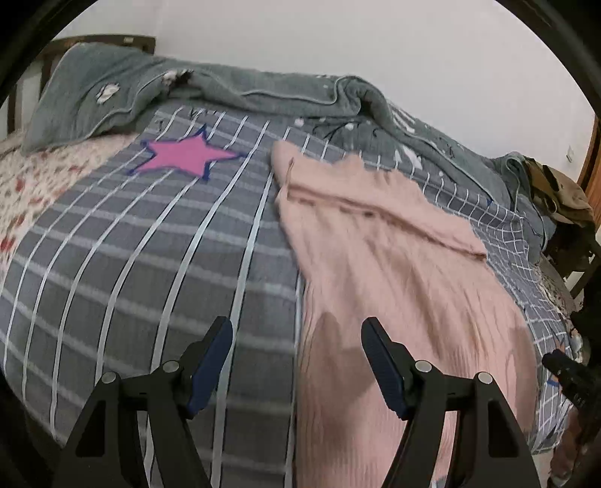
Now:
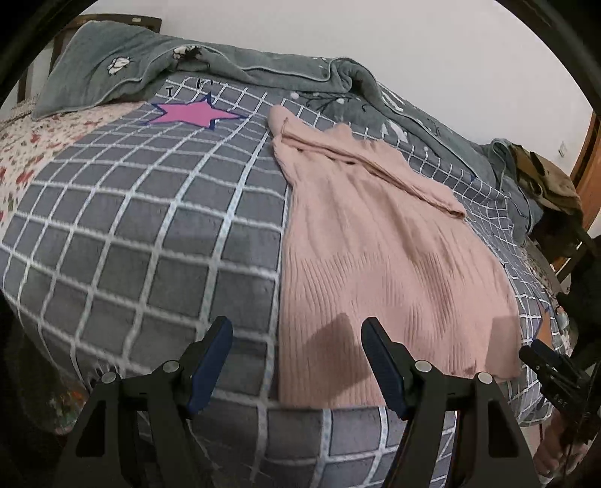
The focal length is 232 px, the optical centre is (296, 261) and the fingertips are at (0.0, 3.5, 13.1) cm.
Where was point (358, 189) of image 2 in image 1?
[377, 257]
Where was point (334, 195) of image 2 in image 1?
[351, 275]
